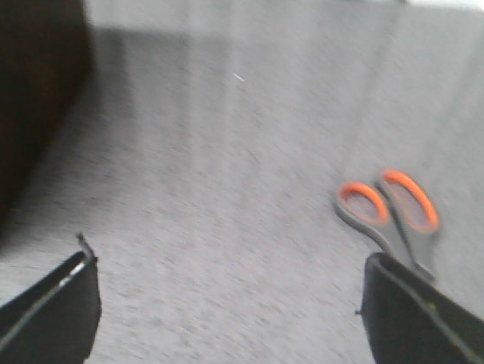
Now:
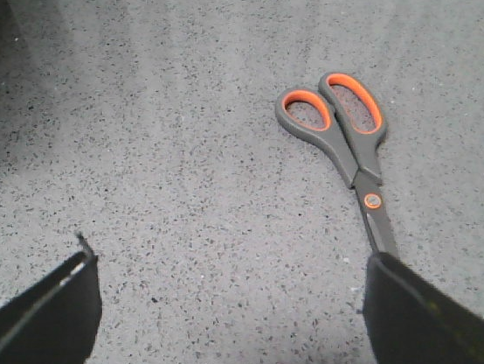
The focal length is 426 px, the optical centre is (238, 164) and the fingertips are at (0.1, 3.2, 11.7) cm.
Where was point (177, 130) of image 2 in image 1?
[240, 210]
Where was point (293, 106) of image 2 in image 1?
[349, 198]
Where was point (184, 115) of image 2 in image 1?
[248, 196]
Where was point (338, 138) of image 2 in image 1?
[393, 232]
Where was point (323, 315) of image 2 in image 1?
out of view
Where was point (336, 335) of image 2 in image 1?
out of view
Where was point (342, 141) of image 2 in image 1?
[397, 235]
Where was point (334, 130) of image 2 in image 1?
[389, 224]
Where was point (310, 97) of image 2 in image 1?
[366, 190]
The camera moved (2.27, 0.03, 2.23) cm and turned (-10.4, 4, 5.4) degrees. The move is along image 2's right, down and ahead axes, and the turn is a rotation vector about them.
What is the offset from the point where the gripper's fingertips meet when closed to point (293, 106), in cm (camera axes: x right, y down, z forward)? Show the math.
Same point in image 1: (349, 198)
Lens distortion: small
With the camera's turn undone = (349, 198) rotated by (10.4, -4, -5.4) degrees = (317, 111)
Disparity in x = 317 − 293 = 24 px
Pixels from centre = 317 − 238 = 79 px
Depth = (focal length × move right − pixels from centre × move ahead) ÷ disparity = (426 × 2.27 − 79 × 2.23) ÷ 24 = (967.02 − 176.17) ÷ 24 = 790.85 ÷ 24 = 33.0 cm
Right of the camera = (x − centre x) × depth ÷ focal length = (293 − 238) × 33.0 ÷ 426 = 4.3 cm
Down from the camera = (y − centre y) × depth ÷ focal length = (106 − 164) × 33.0 ÷ 426 = -4.5 cm
From the fingertips = (right, down, depth) − fingertips = (4.3, -4.5, 33.0) − (0.1, 3.2, 11.7) = (4.2, -7.7, 21.3) cm
Is that point where the fingertips would close? no
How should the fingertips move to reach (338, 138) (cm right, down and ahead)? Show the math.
Same point in image 1: (393, 232)
Lens distortion: small
With the camera's turn undone = (393, 232) rotated by (10.4, -4, -5.4) degrees = (361, 141)
Disparity in x = 361 − 338 = 23 px
Pixels from centre = 361 − 238 = 123 px
Depth = (focal length × move right − pixels from centre × move ahead) ÷ disparity = (426 × 2.27 − 123 × 2.23) ÷ 23 = (967.02 − 274.29) ÷ 23 = 692.73 ÷ 23 = 30.1 cm
Right of the camera = (x − centre x) × depth ÷ focal length = (338 − 238) × 30.1 ÷ 426 = 7.1 cm
Down from the camera = (y − centre y) × depth ÷ focal length = (138 − 164) × 30.1 ÷ 426 = -1.8 cm
From the fingertips = (right, down, depth) − fingertips = (7.1, -1.8, 30.1) − (0.1, 3.2, 11.7) = (7.0, -5.0, 18.4) cm
Is that point where the fingertips would close? no
